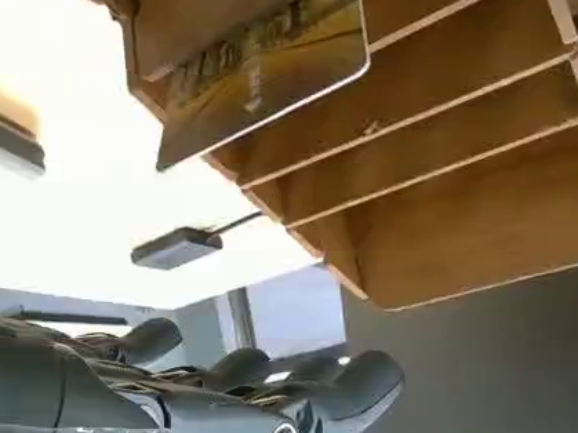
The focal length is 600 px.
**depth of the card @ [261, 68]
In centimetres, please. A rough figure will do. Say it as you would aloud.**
Thirteen centimetres

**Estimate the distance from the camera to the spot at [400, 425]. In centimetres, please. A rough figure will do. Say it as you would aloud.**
Thirty centimetres

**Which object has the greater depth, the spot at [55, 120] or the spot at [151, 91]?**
The spot at [55, 120]

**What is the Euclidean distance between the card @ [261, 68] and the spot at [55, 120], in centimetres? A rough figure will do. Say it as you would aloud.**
Twenty-two centimetres

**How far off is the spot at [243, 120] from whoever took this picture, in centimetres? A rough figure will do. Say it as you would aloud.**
Thirteen centimetres

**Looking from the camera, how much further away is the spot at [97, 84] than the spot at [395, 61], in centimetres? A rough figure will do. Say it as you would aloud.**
Twelve centimetres

